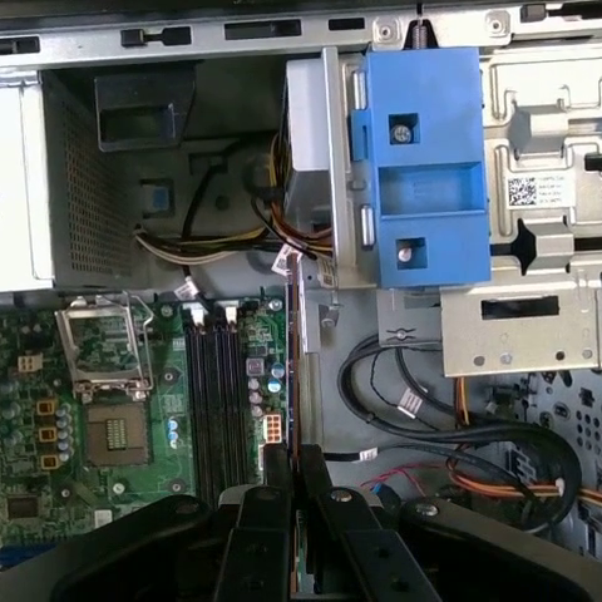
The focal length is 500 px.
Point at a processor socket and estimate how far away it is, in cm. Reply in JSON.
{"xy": [116, 427], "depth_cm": 32.9}
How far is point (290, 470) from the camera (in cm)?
13.4
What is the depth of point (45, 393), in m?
0.329
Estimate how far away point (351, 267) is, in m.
0.182
